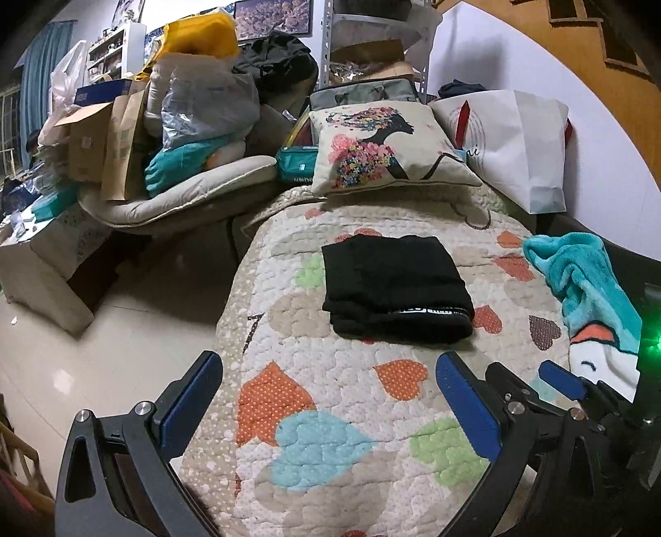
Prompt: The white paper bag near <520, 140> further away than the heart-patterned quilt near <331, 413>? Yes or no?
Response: Yes.

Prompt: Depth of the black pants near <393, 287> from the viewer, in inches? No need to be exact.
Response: 12

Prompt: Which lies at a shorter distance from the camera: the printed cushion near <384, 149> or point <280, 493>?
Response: point <280, 493>

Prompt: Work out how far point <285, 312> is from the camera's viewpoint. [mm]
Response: 337

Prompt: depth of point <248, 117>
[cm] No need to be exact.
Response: 68

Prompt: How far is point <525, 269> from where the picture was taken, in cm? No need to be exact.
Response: 41

